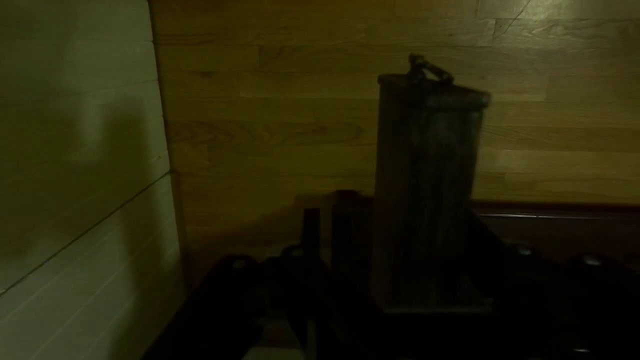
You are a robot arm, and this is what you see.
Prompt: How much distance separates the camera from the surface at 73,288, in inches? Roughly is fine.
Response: roughly 24 inches

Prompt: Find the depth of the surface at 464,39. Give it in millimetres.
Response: roughly 789 millimetres

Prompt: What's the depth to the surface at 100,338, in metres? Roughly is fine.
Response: roughly 0.69 metres

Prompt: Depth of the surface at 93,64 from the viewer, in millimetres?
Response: roughly 649 millimetres

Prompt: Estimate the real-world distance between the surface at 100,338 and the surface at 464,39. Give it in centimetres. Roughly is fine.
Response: roughly 94 centimetres

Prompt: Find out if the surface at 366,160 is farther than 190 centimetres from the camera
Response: no

